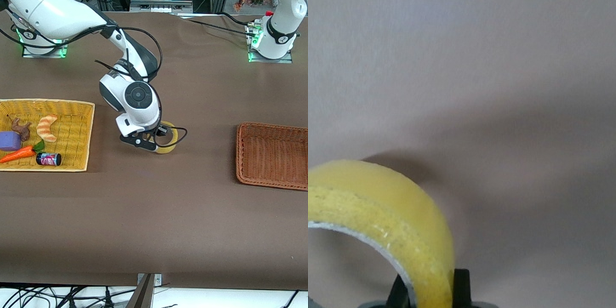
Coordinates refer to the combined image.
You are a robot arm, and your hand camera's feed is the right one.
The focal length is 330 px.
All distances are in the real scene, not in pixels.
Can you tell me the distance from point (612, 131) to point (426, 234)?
147mm

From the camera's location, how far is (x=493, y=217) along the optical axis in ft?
0.748

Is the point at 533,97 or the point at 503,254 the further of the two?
the point at 503,254

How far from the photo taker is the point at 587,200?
0.731 ft

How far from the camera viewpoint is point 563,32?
202 mm

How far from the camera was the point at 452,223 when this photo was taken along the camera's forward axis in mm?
229

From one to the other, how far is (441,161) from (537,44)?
0.094 meters

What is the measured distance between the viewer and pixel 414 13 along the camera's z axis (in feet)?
0.664

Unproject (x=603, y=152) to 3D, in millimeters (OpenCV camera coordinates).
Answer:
(92, -1, 216)

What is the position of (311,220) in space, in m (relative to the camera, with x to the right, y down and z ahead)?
(-0.053, 0.024, 0.115)

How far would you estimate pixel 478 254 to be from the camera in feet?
0.768

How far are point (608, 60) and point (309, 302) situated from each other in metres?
0.223

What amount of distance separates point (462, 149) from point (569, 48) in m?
0.091

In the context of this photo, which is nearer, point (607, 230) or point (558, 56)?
point (558, 56)

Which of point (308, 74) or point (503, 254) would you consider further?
point (503, 254)

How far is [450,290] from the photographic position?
0.126m

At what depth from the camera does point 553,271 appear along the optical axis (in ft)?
0.770

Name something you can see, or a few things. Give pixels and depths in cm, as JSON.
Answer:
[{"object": "tape", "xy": [352, 203], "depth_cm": 11.4}]
